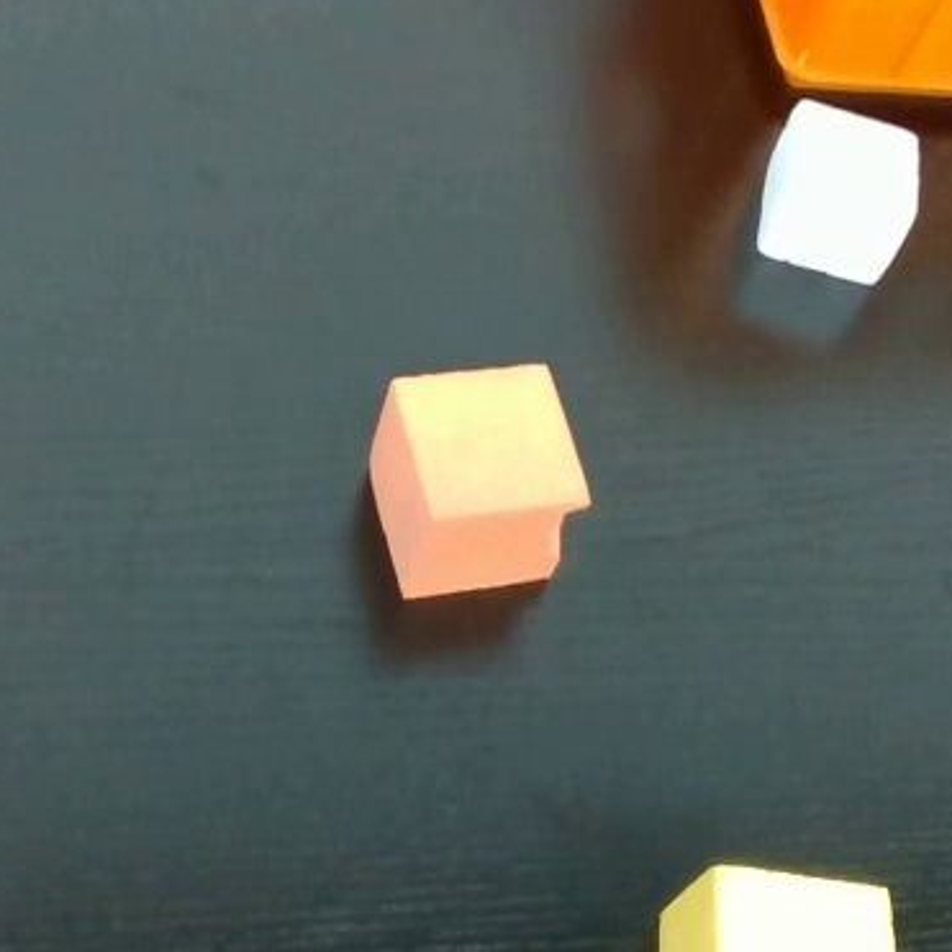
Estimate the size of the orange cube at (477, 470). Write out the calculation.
True size ≈ 4.9 cm
Opposite edges: (464, 372), (493, 585)
Apparent size = sqrt((493 - 464)^2 + (585 - 372)^2) = 215 px
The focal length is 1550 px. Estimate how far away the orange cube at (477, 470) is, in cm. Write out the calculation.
Distance = focal length * true size / apparent size = 1550 * 4.9 / 215 = 35.3 cm
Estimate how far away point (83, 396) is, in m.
0.36
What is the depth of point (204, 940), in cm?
30.1
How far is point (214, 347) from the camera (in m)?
0.37
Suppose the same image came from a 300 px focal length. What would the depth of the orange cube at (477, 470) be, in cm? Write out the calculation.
Distance = focal length * true size / apparent size = 300 * 4.9 / 215 = 6.8 cm
